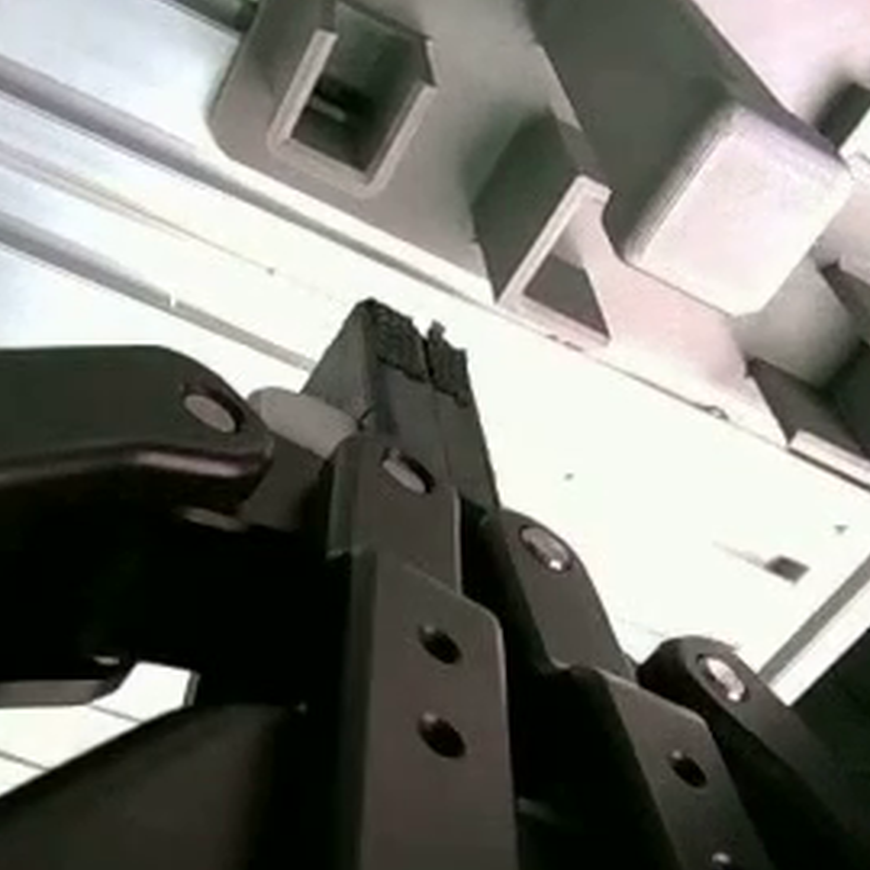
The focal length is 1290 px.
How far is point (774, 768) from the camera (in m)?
0.12
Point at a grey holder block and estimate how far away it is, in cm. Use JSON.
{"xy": [546, 178], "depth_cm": 31.4}
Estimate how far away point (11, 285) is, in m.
0.36
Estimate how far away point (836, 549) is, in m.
0.43
